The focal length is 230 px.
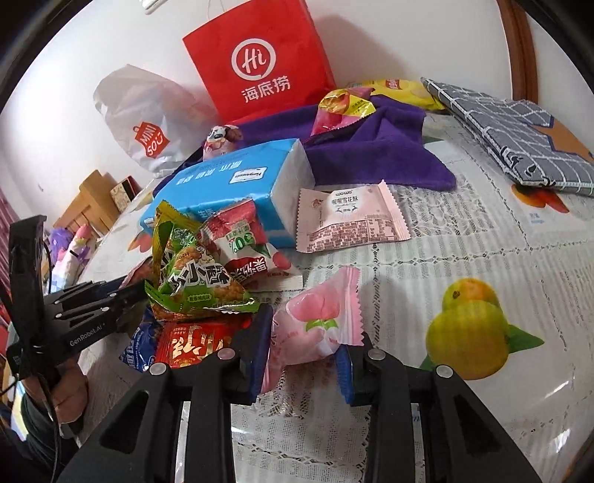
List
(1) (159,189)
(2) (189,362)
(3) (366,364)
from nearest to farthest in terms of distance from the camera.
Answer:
(3) (366,364), (2) (189,362), (1) (159,189)

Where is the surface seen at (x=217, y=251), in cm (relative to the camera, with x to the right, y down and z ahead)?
(-5.4, -0.1, 14.1)

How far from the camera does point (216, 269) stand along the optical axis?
0.413 feet

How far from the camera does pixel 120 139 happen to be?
372 millimetres

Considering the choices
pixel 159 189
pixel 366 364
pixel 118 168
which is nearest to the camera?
pixel 366 364

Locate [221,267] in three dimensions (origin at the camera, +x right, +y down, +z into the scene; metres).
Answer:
(-0.048, 0.009, 0.130)

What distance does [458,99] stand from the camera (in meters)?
0.200

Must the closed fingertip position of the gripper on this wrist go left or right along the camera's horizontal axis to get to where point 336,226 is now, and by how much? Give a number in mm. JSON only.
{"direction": "right", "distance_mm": 22}

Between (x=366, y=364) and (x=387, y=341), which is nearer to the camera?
(x=366, y=364)

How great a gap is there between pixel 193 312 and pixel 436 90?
410mm

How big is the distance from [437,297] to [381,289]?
35 millimetres

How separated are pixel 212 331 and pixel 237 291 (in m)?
0.028

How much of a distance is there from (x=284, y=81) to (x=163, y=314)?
1.251 feet

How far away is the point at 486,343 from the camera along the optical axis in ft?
0.278

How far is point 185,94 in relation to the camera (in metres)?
0.357

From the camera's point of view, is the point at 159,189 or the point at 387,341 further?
the point at 159,189

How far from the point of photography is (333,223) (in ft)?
0.510

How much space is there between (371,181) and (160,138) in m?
0.450

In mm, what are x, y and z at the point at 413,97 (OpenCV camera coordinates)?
(188, -262, 285)

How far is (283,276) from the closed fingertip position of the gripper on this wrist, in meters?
0.034

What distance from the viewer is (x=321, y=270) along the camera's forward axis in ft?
0.500

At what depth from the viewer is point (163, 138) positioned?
37.6cm

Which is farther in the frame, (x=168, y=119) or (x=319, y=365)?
(x=168, y=119)

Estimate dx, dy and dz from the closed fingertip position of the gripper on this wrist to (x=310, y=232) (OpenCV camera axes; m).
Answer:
(0.005, -0.051, 0.033)

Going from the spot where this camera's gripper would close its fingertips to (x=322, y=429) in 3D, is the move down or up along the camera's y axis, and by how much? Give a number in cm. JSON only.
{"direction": "down", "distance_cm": 4.7}

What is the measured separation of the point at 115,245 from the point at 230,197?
0.340 m

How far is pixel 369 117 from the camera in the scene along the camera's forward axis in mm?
222
